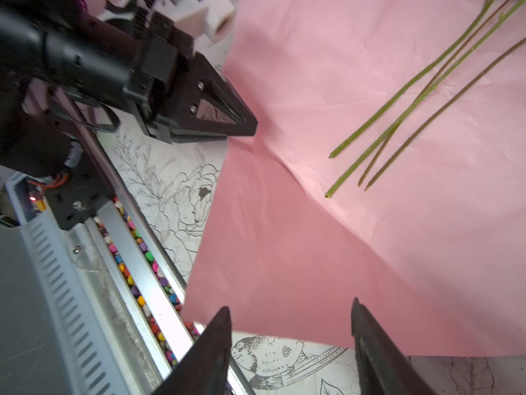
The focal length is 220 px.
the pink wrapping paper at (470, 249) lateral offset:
right by 17.9 cm
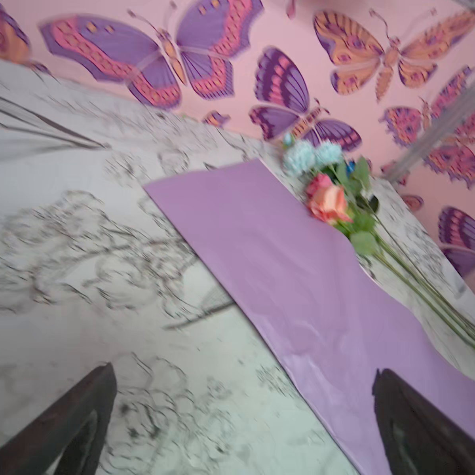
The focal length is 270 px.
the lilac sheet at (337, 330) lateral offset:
right by 12.9 cm
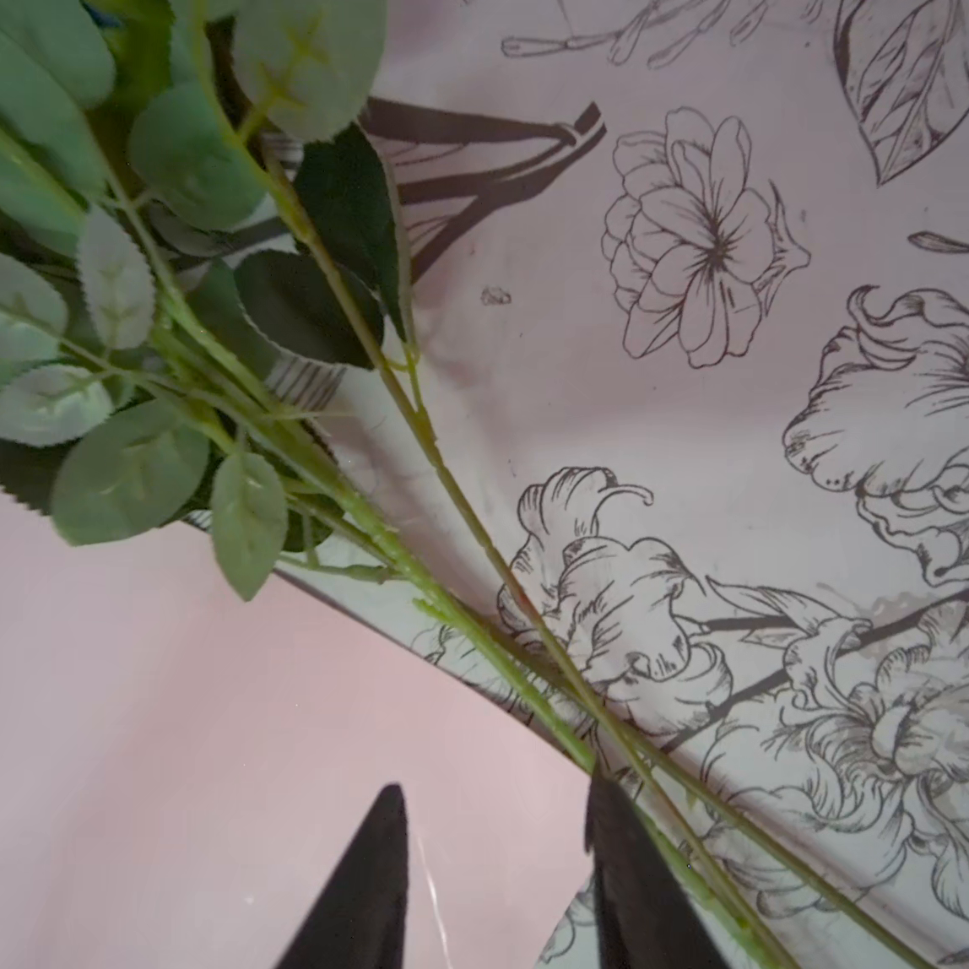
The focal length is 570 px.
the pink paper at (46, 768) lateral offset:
left by 13.5 cm
